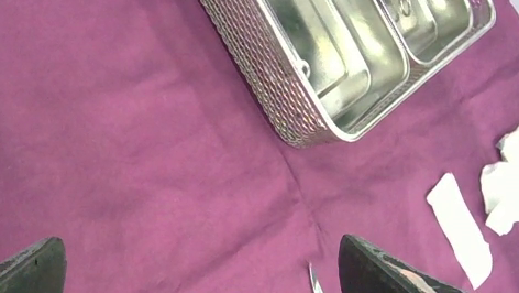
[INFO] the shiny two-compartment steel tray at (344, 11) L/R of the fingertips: right
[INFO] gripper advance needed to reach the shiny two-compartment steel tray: 0.374 m
